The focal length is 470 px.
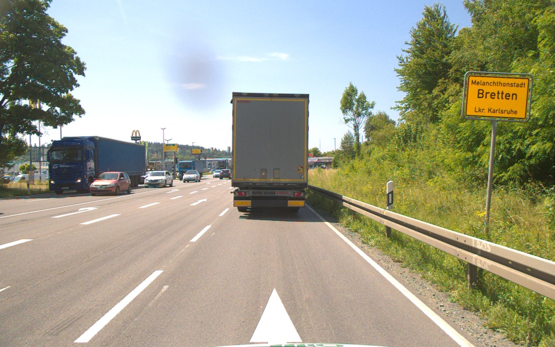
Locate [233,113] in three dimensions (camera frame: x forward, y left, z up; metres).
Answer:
(14.90, 1.56, 1.73)

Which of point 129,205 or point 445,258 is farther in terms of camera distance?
point 129,205

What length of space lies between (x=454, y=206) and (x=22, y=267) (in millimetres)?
11255

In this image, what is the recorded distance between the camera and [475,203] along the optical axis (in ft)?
41.0

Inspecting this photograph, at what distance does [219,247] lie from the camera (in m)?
9.64

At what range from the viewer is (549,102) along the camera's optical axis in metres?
9.37

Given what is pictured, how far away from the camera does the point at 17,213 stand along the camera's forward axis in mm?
17120

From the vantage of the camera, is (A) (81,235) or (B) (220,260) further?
(A) (81,235)

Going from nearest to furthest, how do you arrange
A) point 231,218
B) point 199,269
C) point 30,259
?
point 199,269 → point 30,259 → point 231,218

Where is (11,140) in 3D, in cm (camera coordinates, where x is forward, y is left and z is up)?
(3582, 2073, 218)

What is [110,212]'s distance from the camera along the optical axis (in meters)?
17.5

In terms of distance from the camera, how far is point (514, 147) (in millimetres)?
12643

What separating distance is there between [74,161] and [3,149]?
6059mm

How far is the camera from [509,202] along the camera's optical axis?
34.3 ft

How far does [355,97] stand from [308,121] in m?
33.0

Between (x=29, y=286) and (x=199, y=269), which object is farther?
(x=199, y=269)

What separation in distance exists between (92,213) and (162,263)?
9997 mm

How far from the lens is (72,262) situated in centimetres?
777

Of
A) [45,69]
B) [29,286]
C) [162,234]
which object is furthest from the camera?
[45,69]

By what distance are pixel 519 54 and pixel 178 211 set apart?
13499mm

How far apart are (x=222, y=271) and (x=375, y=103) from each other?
42.4m

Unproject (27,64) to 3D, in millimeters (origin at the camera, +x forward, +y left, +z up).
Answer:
(33348, 18184, 7232)

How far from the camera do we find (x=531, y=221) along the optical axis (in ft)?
31.9
